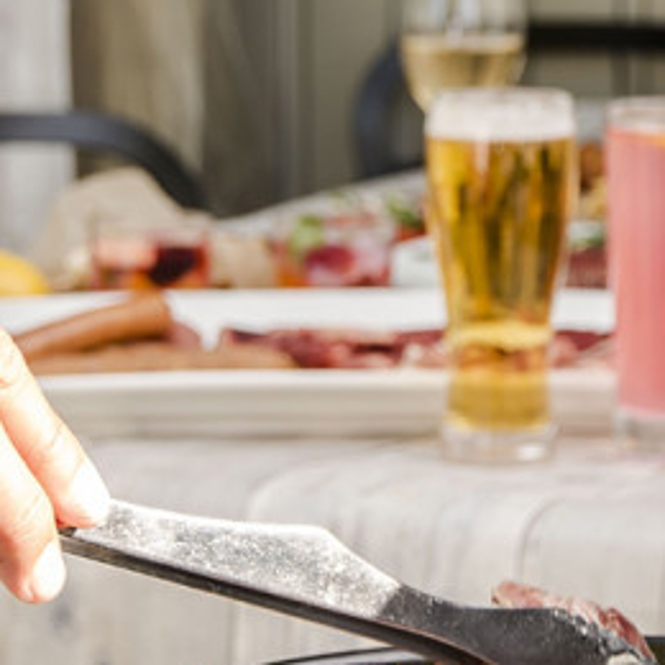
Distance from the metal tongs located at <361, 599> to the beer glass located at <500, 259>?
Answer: That's roughly 40 centimetres.
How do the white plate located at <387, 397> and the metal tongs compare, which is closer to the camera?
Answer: The metal tongs is in front.
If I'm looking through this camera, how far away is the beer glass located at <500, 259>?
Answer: That's 146 centimetres.
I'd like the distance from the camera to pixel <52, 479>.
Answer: Close to 105 centimetres.
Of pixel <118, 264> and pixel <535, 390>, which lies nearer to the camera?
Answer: It looks like pixel <535, 390> is nearer.
